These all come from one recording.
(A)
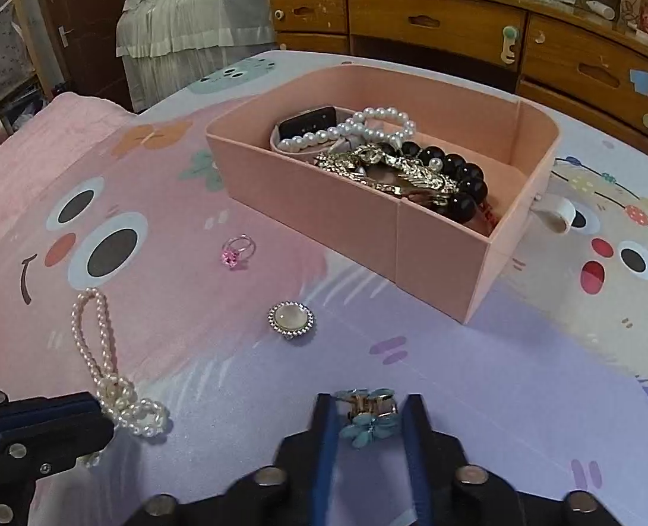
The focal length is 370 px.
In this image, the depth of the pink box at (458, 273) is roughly 127 mm.
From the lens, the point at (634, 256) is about 157 mm away.
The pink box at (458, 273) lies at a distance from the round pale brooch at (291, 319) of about 72 mm.
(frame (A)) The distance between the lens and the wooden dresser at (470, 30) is 657 mm.
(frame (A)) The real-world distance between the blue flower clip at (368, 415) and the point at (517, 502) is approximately 67 mm.
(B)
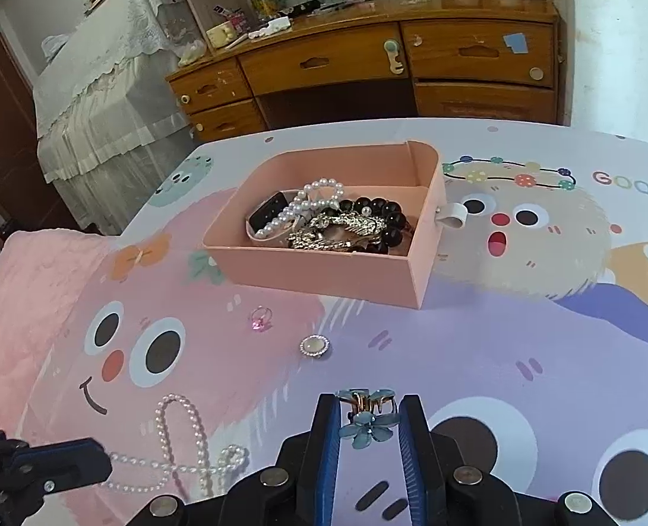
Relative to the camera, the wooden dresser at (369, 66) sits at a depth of 822 mm.
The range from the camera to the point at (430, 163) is 281 mm.
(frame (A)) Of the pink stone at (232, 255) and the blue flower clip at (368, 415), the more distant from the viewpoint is the pink stone.
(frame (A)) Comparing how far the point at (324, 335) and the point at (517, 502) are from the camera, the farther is the point at (324, 335).
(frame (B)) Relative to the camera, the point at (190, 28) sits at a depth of 1178 mm.
